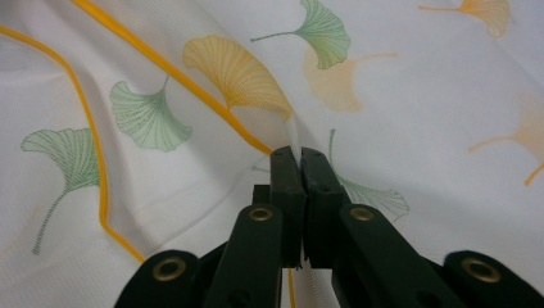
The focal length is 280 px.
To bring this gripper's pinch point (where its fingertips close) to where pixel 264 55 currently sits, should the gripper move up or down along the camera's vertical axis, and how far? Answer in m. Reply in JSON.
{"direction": "up", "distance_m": 0.066}

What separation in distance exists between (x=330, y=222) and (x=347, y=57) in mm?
127

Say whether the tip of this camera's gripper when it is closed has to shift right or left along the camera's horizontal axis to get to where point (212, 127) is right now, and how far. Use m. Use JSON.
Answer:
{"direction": "left", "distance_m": 0.042}

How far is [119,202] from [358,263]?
12.2 cm

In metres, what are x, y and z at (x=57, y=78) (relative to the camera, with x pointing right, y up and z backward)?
(-0.124, 0.043, -0.159)

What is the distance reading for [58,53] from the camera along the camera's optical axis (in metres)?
0.17

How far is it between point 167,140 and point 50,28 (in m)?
0.11

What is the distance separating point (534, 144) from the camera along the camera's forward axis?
6.35 inches

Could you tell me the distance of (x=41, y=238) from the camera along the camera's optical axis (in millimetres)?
132

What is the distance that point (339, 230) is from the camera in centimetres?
7.3

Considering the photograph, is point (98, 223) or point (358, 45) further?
point (358, 45)

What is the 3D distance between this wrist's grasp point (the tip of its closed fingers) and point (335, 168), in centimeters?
4.7

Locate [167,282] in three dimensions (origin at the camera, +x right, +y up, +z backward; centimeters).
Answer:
(-2.0, -2.5, -5.4)

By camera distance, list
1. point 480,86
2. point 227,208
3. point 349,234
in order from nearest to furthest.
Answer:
point 349,234, point 227,208, point 480,86

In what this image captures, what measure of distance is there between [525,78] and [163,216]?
0.23 meters

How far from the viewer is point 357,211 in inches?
2.93

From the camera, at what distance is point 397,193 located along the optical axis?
0.488ft

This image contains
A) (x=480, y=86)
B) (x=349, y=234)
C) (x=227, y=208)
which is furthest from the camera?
(x=480, y=86)

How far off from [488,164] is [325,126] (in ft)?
0.31

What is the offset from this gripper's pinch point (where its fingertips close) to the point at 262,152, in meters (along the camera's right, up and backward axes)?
(-0.014, 0.007, -0.035)

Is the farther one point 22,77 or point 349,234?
point 22,77

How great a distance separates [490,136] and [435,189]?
0.05 meters

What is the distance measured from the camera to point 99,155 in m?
0.14

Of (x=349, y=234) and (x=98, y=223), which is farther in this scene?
(x=98, y=223)

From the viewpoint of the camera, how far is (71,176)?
141 mm

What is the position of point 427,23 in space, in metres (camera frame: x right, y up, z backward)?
(0.104, 0.087, -0.184)

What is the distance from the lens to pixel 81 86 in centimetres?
15.9
